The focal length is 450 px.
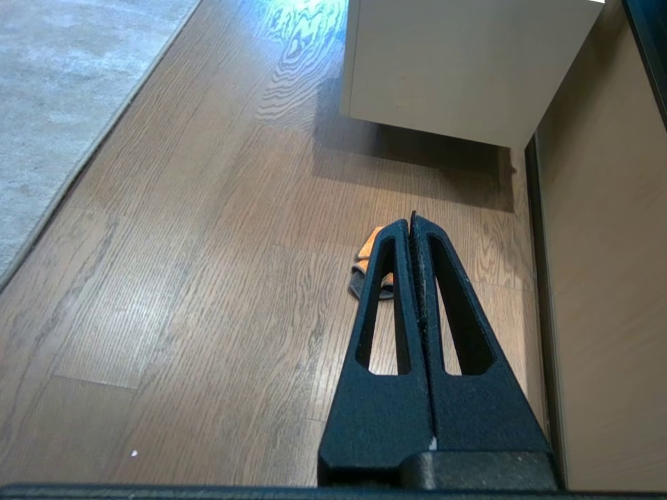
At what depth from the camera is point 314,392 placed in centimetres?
69.6

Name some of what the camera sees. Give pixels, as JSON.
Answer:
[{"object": "cloth", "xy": [363, 261]}]

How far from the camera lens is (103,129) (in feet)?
3.168

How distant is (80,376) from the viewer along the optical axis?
2.284 ft

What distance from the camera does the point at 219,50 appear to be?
3.769ft

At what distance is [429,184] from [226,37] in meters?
0.676

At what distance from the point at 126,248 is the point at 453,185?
656 millimetres

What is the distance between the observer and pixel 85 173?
907 mm

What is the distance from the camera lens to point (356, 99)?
0.848 meters

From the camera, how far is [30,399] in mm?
676

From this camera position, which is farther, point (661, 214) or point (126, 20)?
point (126, 20)

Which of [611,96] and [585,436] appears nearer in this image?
[585,436]

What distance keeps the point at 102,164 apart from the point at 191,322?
15.89 inches

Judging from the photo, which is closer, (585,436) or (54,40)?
(585,436)

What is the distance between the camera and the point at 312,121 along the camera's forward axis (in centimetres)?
103.1

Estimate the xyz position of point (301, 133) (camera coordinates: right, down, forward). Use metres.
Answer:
(-0.071, -0.263, 1.009)

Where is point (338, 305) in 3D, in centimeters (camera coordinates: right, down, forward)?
(0.9, 9.6, 77.8)

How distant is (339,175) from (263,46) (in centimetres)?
47.5
